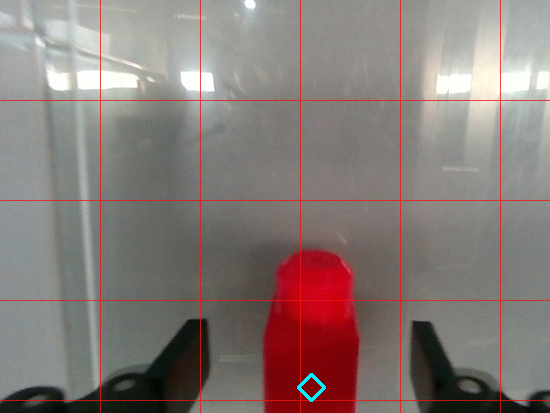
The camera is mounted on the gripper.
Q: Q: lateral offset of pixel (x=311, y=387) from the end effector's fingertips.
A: 3 mm to the right.
